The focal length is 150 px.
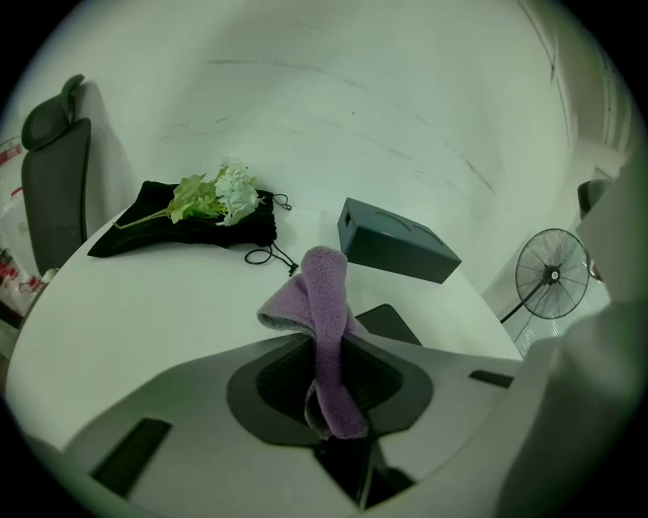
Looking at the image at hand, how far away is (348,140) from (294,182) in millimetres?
160

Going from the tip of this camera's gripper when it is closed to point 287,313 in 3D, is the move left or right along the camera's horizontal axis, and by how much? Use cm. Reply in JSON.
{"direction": "left", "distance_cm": 3.4}

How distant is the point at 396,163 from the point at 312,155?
0.217 metres

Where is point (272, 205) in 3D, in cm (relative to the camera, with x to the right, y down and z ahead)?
(-10.8, -11.0, 29.5)

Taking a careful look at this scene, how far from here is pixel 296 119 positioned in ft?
0.813

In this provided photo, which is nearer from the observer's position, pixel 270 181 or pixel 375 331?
pixel 375 331

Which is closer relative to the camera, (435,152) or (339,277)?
(339,277)

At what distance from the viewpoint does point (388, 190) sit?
0.386 metres

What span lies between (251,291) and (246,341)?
5.7cm

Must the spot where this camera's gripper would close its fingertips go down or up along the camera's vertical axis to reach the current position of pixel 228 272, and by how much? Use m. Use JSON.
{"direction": "up", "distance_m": 0.037}

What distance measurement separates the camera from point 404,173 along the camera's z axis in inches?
14.11

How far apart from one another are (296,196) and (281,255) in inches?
7.99

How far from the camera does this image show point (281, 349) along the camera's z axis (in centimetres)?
7.4

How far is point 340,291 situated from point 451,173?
0.557 metres

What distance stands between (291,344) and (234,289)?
11.3 cm

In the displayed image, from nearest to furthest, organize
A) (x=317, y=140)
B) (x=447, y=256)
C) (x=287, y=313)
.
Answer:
(x=287, y=313) → (x=447, y=256) → (x=317, y=140)

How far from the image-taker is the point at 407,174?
1.184 ft

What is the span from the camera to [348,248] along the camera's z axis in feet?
0.790

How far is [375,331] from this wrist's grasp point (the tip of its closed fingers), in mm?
62

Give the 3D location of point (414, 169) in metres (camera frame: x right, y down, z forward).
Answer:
(0.246, -0.249, 0.352)

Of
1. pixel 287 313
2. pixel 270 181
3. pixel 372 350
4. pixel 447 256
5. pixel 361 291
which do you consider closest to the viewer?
pixel 372 350

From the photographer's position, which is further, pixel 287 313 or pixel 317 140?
pixel 317 140

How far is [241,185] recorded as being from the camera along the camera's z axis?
19.5cm

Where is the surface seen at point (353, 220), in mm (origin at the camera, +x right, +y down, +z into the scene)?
(46, -64, 241)

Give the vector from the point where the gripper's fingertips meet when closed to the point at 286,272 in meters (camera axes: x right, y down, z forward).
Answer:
(-0.060, -0.035, 0.088)

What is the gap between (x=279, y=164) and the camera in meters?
0.302

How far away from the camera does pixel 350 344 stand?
8.3cm
